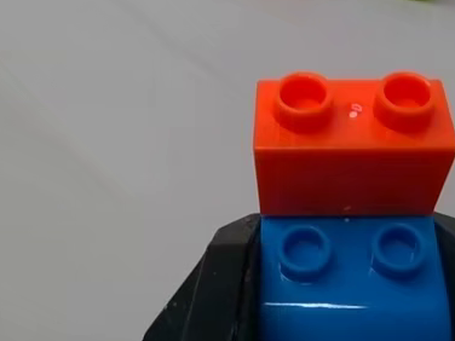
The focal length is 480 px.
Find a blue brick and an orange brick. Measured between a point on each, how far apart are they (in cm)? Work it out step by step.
Blue brick: pixel (356, 339), depth ≈ 7.2 cm
Orange brick: pixel (343, 148), depth ≈ 7.4 cm
Offset in the image plane ≈ 2.9 cm
Depth offset = 7.4 - 7.2 = 0.2 cm
Straight-line distance = √(offset in the image plane² + depth offset²) = √(2.9² + 0.2²) = 2.9 cm
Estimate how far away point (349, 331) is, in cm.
7.2
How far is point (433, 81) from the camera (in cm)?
7.8
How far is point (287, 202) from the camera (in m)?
0.082
